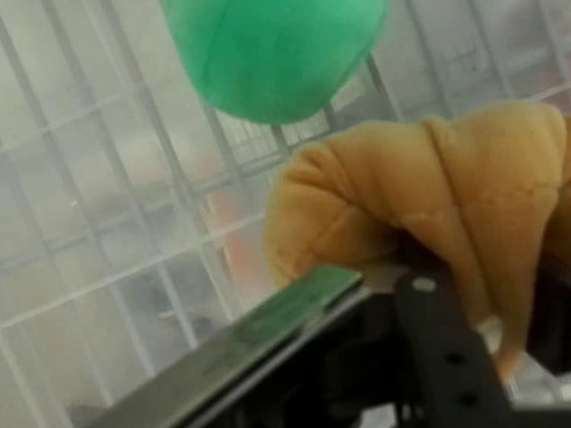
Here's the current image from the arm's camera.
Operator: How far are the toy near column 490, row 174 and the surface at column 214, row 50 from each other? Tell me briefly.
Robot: Around 3.6 inches.
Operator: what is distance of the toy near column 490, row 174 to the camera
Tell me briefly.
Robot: Somewhere near 5.6 inches.
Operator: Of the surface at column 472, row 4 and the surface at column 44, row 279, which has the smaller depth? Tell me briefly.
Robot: The surface at column 472, row 4 is the nearer one.
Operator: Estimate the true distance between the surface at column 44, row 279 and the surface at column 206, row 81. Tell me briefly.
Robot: 4.7 inches
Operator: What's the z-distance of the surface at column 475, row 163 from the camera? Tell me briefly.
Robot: It's 5.7 inches away.
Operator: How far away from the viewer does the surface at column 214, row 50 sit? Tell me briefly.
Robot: The depth is 7.6 inches.
